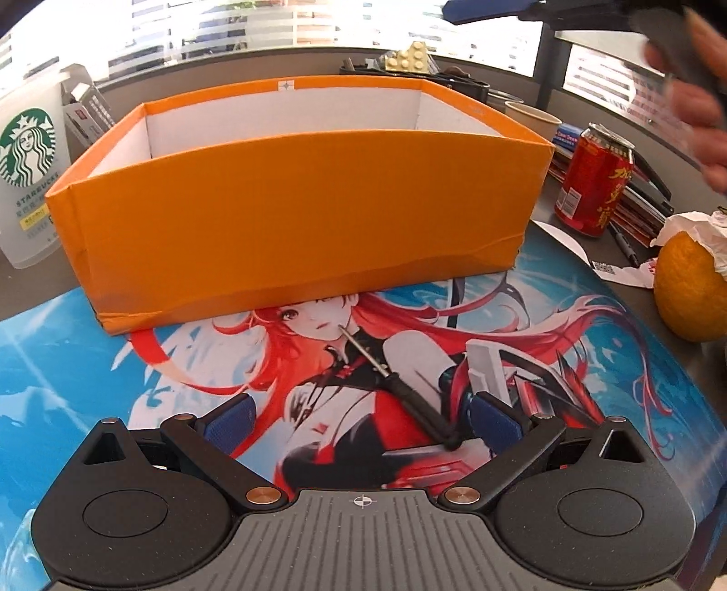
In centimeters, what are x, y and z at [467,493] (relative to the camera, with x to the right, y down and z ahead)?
(2.1, 3.6, 5.9)

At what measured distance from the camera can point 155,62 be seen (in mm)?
271

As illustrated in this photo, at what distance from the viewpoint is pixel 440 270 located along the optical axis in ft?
0.700

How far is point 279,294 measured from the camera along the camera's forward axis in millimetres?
188

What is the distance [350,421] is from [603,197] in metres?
0.311

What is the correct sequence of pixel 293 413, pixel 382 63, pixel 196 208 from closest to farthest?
pixel 196 208
pixel 293 413
pixel 382 63

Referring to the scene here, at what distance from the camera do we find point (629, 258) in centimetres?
28.2

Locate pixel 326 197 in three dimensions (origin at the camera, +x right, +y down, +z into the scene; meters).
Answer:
(-0.018, -0.054, 0.151)

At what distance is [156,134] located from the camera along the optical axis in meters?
0.243

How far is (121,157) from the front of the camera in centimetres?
18.7

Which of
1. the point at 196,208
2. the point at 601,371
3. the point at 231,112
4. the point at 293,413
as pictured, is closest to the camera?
the point at 196,208

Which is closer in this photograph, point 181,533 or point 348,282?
point 181,533

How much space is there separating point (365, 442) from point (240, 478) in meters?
0.091

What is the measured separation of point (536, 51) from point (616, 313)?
53.9 centimetres

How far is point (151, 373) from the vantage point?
0.522ft

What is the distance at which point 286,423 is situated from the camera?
15.1 centimetres

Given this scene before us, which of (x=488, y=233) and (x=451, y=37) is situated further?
(x=451, y=37)

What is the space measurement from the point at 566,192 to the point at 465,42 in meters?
0.329

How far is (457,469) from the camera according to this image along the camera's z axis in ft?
0.461

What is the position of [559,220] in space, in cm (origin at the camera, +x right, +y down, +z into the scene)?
(21.1, -10.2, 31.4)

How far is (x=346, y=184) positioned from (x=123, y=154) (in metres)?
0.193

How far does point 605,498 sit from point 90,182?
202mm

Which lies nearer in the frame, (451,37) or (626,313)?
(626,313)
